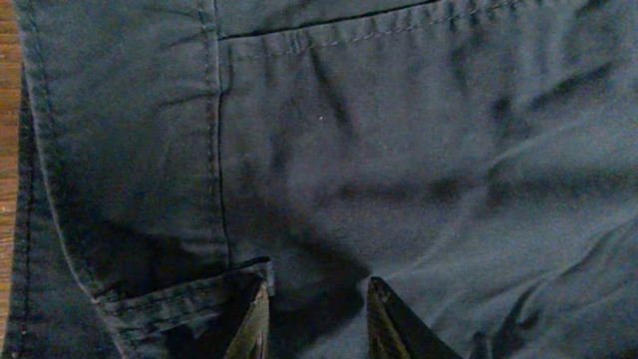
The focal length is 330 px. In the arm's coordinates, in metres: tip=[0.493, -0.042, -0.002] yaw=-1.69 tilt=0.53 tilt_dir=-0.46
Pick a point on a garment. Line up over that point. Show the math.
Garment: pixel (309, 146)
Where the gripper would land: (314, 289)
Gap right in the image ≈ -0.002 m
Gap up in the image ≈ 0.044 m
Image right, in the arm's axes = (cos(yaw), sin(yaw)) = (cos(-1.69), sin(-1.69)) = (-0.119, -0.993)
Image up, in the arm's axes = (-sin(yaw), cos(yaw)) = (0.993, -0.119)
Move = gap right × image right + gap up × image up = -0.002 × (-0.119, -0.993) + 0.044 × (0.993, -0.119) = (0.044, -0.003) m
Goal = tip + move = (0.493, -0.042) + (0.044, -0.003) = (0.537, -0.045) m
Length of the move = √(0.044² + (-0.003)²) = 0.044 m
Lined up before the move (within 0.02 m)? 0.044 ≥ 0.02, so no
